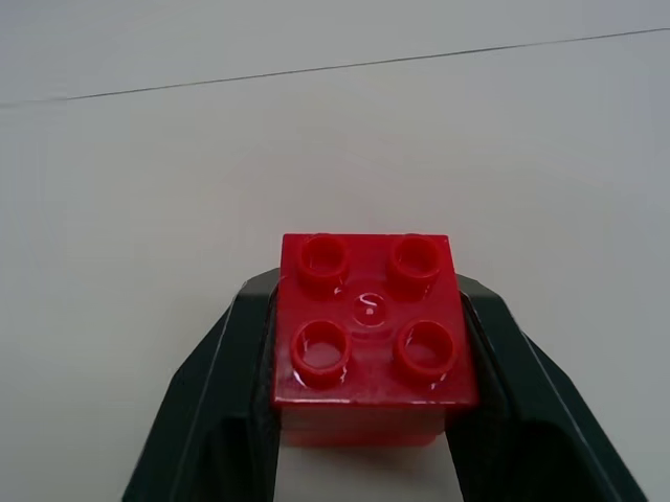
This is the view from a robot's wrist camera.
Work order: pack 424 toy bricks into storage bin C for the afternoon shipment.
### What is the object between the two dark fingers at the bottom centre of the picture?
A red toy building brick

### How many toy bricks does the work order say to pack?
424 toy bricks

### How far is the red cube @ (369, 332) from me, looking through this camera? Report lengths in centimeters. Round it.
Close to 7 cm.

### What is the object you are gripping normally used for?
Building toy structures

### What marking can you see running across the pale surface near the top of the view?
A thin dark line runs across it at a slight slant.

